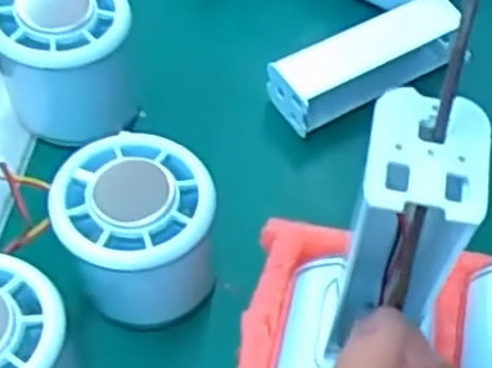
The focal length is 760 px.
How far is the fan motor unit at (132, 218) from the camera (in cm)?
28.9
